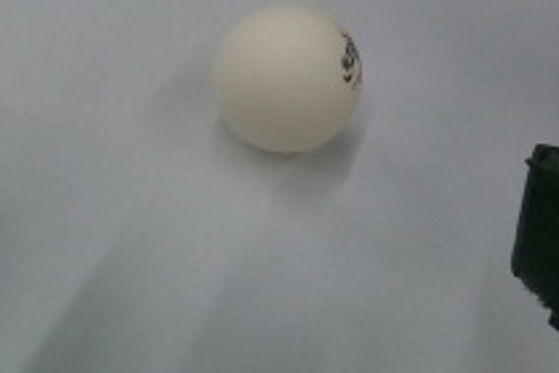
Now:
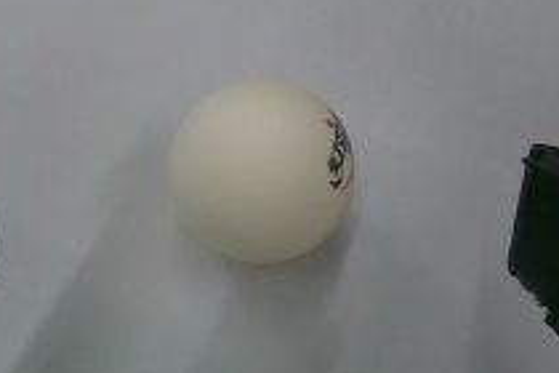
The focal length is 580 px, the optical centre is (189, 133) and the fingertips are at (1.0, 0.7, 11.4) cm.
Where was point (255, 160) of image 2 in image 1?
[284, 58]
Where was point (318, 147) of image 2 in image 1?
[333, 51]
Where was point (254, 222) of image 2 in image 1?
[281, 110]
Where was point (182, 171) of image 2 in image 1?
[223, 75]
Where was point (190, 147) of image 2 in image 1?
[231, 55]
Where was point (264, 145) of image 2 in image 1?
[291, 46]
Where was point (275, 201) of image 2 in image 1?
[299, 91]
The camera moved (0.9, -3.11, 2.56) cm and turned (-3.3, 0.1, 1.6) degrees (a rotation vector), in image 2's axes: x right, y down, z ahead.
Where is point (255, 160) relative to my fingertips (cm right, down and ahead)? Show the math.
Same point in image 1: (284, 58)
Lens distortion: small
Without the rotation = (284, 58) rotated by (3.3, -0.1, -1.6) degrees = (281, 21)
Disparity in y = 21 - 160 = -139 px
Pixels from centre = 21 - 133 = -112 px
Depth = (focal length × move down - pixels from centre × move ahead) / disparity = (580 × (-3.11) - (-112) × 2.56) / (-139) = (-1803.8 - (-286.72)) / (-139) = -1517.08 / (-139) = 10.9 cm
Right of the camera = (x - centre x) × depth / focal length = (255 - 189) × 10.9 / 580 = 1.2 cm
Down from the camera = (y - centre y) × depth / focal length = (160 - 133) × 10.9 / 580 = 0.5 cm
Offset = (right, down, depth) - fingertips = (1.2, 0.5, 10.9) - (1.0, 0.7, 11.4) = (0.2, -0.2, -0.5) cm
Would closing now pinch that exact spot? yes
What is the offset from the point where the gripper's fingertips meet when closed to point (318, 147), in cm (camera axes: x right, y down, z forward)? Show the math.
Same point in image 1: (333, 51)
Lens distortion: small
Without the rotation = (333, 51) rotated by (3.3, -0.1, -1.6) degrees = (331, 13)
Disparity in y = 13 - 147 = -134 px
Pixels from centre = 13 - 133 = -120 px
Depth = (focal length × move down - pixels from centre × move ahead) / disparity = (580 × (-3.11) - (-120) × 2.56) / (-134) = (-1803.8 - (-307.2)) / (-134) = -1496.6 / (-134) = 11.2 cm
Right of the camera = (x - centre x) × depth / focal length = (318 - 189) × 11.2 / 580 = 2.5 cm
Down from the camera = (y - centre y) × depth / focal length = (147 - 133) × 11.2 / 580 = 0.3 cm
Offset = (right, down, depth) - fingertips = (2.5, 0.3, 11.2) - (1.0, 0.7, 11.4) = (1.5, -0.4, -0.2) cm
Would closing now pinch that exact spot? yes
